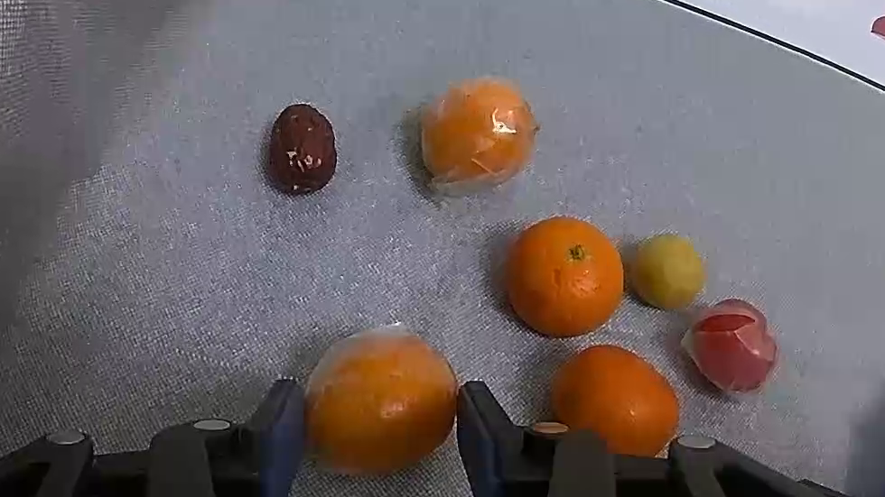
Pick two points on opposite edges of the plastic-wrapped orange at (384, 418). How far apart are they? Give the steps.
Physical size ≈ 3.5 cm
Opposite edges: (365, 332), (396, 471)
Size in pixels = √((396 − 365)² + (471 − 332)²) = 142 px
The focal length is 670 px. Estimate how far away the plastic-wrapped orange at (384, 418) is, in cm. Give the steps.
Distance from the camera = focal length × physical size ÷ size in pixels = 670 × 3.5 ÷ 142 = 16.5 cm
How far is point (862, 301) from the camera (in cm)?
24.4
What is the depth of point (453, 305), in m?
0.216
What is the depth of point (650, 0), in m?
0.330
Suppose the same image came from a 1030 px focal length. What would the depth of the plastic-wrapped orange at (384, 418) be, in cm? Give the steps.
Distance from the camera = focal length × physical size ÷ size in pixels = 1030 × 3.5 ÷ 142 = 25.4 cm
